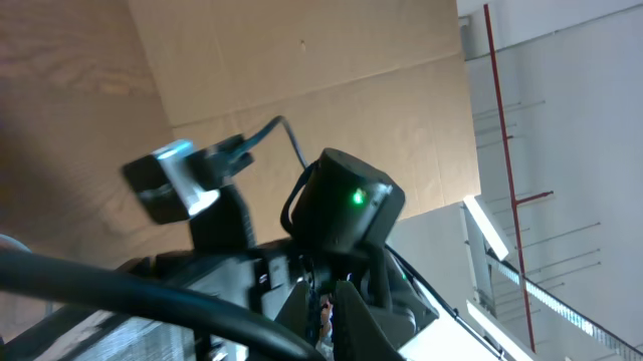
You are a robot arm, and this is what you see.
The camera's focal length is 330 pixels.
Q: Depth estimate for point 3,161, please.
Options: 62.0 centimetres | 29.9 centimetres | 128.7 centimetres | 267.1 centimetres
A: 29.9 centimetres
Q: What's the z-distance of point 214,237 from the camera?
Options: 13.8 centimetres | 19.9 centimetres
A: 19.9 centimetres
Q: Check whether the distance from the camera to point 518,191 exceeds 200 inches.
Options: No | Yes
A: No
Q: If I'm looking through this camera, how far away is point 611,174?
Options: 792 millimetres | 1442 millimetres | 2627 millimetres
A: 2627 millimetres
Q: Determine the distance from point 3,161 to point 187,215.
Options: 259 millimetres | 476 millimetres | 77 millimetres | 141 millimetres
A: 259 millimetres
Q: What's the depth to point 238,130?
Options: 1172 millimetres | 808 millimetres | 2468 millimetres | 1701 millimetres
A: 808 millimetres
